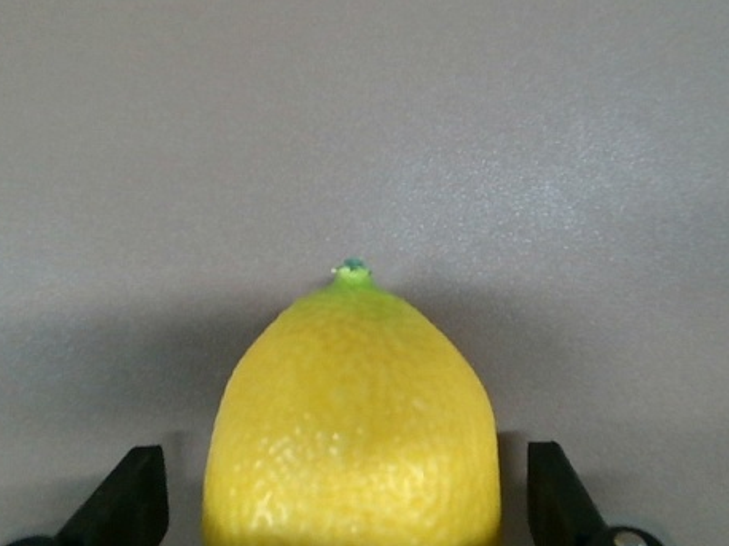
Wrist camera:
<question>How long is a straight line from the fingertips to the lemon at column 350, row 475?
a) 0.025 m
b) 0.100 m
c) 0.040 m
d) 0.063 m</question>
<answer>d</answer>
